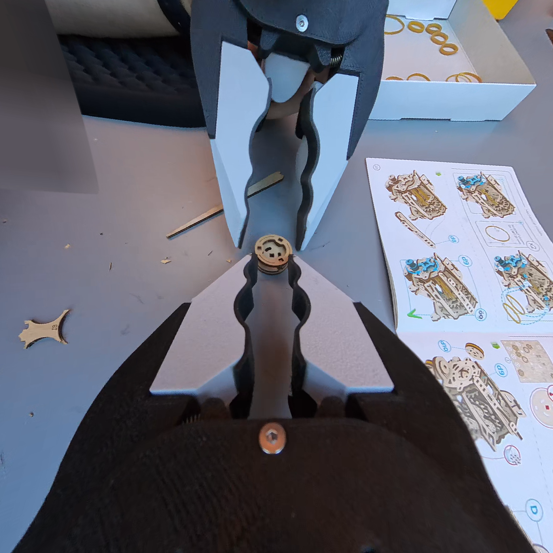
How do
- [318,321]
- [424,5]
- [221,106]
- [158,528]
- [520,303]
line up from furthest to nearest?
[424,5] → [520,303] → [221,106] → [318,321] → [158,528]

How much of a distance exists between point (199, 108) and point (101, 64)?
0.312 ft

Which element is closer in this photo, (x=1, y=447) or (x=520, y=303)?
(x=1, y=447)

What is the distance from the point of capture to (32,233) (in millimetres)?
164

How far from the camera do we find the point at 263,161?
0.660 feet

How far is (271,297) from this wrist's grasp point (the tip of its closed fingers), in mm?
29

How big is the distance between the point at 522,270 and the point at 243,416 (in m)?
0.226

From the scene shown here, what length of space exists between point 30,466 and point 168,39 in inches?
13.39

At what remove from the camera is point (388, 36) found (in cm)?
27.8

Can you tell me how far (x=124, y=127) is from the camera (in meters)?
0.203

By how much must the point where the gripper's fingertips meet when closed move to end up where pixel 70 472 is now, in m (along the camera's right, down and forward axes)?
(-0.041, 0.054, -0.105)

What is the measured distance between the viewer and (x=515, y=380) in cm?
14.8

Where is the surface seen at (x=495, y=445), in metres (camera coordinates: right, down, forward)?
(0.128, 0.099, 0.136)

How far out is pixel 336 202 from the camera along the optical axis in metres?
0.193

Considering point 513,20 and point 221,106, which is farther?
point 513,20

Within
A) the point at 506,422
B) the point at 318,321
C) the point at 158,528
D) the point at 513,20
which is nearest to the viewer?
the point at 158,528

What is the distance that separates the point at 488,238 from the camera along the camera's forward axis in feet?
0.613

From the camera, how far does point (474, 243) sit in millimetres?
184

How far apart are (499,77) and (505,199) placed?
0.480 ft

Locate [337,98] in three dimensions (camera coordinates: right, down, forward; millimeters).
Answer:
(34, -98, 127)

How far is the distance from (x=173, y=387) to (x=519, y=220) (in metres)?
0.281

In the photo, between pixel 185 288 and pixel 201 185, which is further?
pixel 201 185

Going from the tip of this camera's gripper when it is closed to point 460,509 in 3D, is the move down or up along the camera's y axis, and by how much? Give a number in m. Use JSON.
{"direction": "down", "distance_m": 0.054}

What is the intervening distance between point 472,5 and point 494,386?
1.331 feet

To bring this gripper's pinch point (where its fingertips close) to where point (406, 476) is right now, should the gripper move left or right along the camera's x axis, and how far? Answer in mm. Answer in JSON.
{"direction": "right", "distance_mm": 27}

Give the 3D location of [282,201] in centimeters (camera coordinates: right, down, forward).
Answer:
(0.5, -6.1, 18.9)

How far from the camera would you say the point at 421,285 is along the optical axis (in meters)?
0.166
